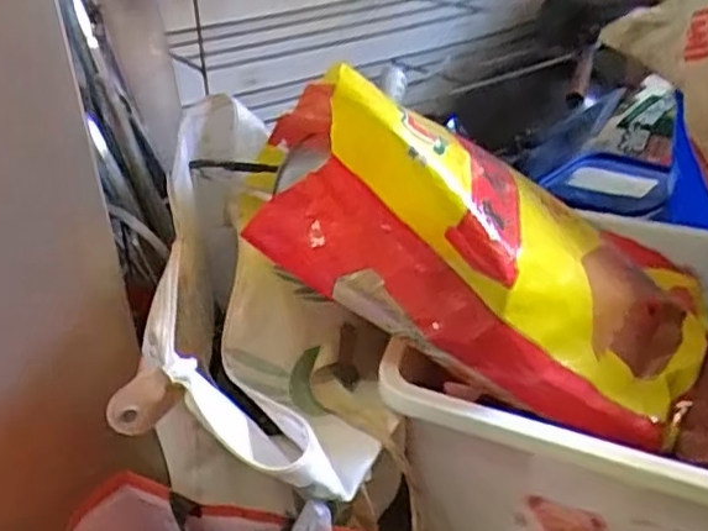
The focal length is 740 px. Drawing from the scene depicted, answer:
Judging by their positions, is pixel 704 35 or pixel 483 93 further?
pixel 483 93

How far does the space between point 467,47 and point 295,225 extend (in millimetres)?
1334

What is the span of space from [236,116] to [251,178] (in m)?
0.067

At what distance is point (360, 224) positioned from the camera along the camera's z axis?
61.1 cm

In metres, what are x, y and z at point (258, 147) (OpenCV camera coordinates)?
(-0.104, -0.129, 0.806)

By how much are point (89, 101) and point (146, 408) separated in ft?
1.089

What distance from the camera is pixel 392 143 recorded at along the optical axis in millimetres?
537

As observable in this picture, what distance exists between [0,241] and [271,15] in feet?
3.638

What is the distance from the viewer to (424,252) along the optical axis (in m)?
0.604

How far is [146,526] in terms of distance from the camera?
656 millimetres

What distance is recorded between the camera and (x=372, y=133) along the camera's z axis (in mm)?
543

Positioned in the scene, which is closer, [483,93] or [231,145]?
[231,145]

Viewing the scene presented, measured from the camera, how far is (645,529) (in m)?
0.605

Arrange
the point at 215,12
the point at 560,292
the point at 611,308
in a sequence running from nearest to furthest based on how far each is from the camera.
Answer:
the point at 560,292
the point at 611,308
the point at 215,12

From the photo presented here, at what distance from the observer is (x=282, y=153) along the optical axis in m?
0.771

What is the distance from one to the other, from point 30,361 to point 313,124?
33.8 centimetres

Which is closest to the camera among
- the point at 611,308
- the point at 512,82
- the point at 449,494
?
the point at 611,308

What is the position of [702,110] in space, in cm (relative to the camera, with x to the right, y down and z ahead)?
(31.4, -14.0, 68.4)

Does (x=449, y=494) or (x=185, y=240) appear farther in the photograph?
(x=449, y=494)

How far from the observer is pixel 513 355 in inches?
23.57

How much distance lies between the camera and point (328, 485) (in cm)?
56.2

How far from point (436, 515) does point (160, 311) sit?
1.277 ft

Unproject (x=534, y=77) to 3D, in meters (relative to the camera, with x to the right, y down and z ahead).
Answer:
(0.386, -0.404, 1.606)
